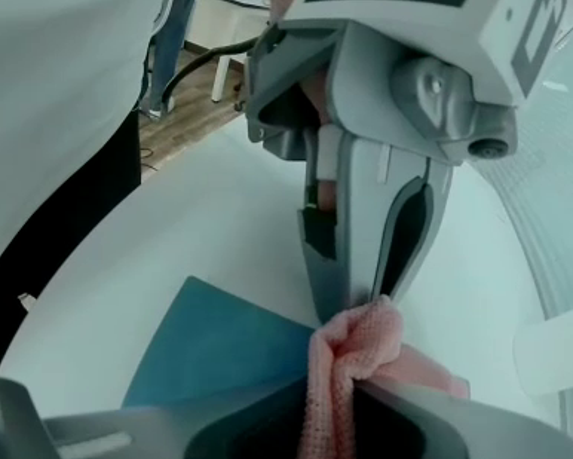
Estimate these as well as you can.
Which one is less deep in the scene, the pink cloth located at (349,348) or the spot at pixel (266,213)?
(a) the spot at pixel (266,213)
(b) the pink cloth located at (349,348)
(b) the pink cloth located at (349,348)
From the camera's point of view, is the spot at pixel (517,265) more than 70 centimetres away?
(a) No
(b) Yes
(a) No
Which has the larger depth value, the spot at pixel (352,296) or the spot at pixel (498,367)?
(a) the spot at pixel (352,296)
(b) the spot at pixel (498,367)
(b) the spot at pixel (498,367)
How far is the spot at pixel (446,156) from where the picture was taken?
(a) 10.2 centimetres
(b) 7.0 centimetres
(a) 10.2 centimetres
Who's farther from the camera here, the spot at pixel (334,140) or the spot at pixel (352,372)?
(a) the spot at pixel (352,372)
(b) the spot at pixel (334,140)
(b) the spot at pixel (334,140)
